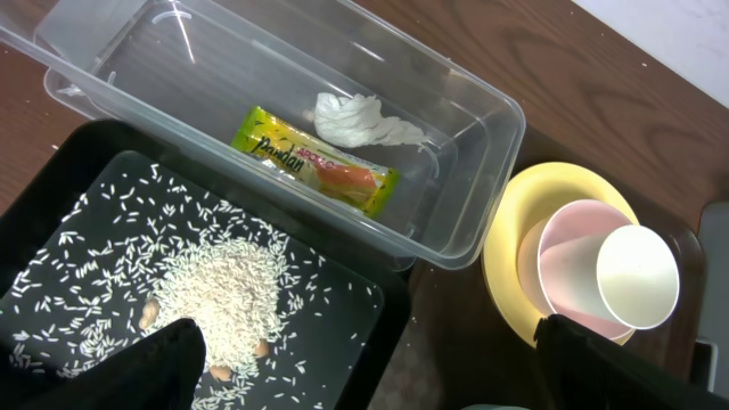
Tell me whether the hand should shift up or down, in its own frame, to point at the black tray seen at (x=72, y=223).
down
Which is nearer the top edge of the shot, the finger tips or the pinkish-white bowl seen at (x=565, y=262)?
the pinkish-white bowl seen at (x=565, y=262)
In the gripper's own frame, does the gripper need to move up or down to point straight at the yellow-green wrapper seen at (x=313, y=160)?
down
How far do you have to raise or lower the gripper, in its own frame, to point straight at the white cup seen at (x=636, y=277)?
down by 10.3cm
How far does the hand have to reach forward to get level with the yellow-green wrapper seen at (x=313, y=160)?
about 22.2cm
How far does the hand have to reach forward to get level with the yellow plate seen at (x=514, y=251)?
about 22.5cm
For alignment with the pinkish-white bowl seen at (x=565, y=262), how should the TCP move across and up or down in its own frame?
right by 16.2cm; down by 10.2cm
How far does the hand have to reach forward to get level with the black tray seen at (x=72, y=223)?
about 16.7cm
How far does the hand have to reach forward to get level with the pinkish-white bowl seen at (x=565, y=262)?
about 18.0cm
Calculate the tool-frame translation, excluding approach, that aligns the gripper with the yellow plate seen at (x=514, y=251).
right by 13.9cm; down by 12.0cm
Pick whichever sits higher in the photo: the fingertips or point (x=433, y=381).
the fingertips
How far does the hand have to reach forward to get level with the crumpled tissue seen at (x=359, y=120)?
about 23.3cm
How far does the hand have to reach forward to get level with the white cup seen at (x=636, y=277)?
about 16.1cm
